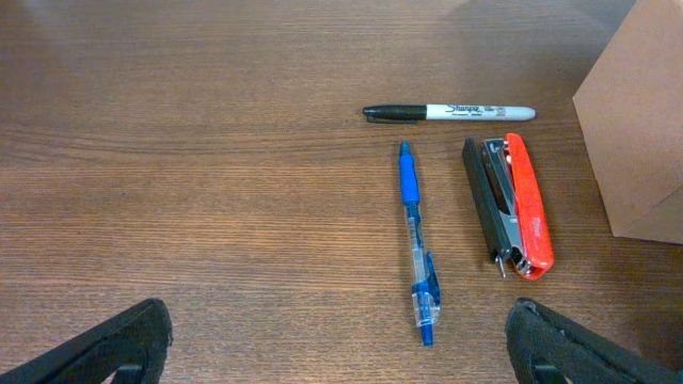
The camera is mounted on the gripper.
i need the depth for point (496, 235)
Close to 20.8 centimetres.
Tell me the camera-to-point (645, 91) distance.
It's roughly 20.4 centimetres from the lens.
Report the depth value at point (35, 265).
I'd say 22.7 centimetres.
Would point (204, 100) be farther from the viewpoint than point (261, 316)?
Yes
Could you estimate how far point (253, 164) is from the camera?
26.7 centimetres, roughly.
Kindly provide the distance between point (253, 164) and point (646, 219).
My estimate is 25.8 centimetres.
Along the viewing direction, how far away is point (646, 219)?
It's roughly 20.1 centimetres from the lens.
